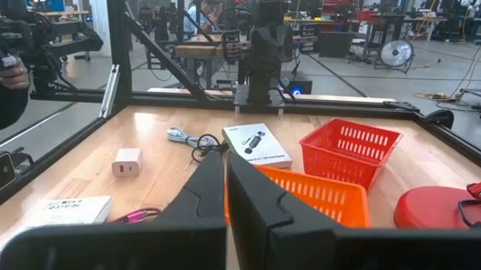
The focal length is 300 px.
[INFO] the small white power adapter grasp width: 0.04m
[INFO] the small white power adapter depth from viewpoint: 0.46m
